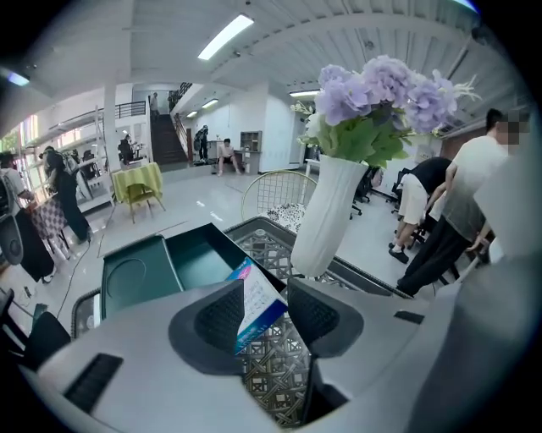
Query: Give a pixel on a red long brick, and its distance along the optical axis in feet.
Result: This photo doesn't show any red long brick.
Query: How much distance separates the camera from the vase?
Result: About 0.6 feet.
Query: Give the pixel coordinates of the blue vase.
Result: I can't find the blue vase in this picture.
